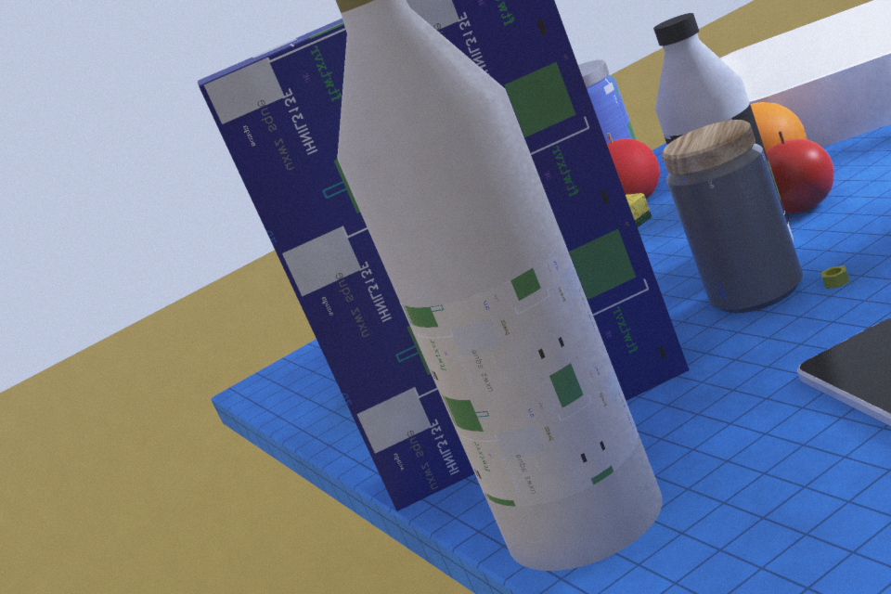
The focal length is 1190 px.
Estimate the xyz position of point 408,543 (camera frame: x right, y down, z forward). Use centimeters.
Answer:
(-2.3, 15.4, 74.2)

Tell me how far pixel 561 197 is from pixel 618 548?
22.1 cm

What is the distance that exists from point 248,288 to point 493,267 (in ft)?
14.808

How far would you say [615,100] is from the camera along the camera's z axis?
3.868 ft

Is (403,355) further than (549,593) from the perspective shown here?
Yes

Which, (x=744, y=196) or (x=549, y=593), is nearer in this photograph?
(x=549, y=593)

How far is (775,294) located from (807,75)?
58.1cm

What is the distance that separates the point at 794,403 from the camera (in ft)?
2.197

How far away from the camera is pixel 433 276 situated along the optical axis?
0.557m

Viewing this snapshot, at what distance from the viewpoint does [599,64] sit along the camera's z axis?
117.6cm

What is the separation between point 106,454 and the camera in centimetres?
368.1

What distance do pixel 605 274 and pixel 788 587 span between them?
0.851 feet

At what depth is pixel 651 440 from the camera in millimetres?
696

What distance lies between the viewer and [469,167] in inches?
21.27

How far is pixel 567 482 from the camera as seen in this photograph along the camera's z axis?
587mm

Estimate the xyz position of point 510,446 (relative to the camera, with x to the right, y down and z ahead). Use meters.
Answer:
(0.032, 0.074, 0.584)

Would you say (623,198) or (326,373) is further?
(326,373)

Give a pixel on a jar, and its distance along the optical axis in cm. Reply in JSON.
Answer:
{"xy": [732, 216], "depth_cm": 77.8}
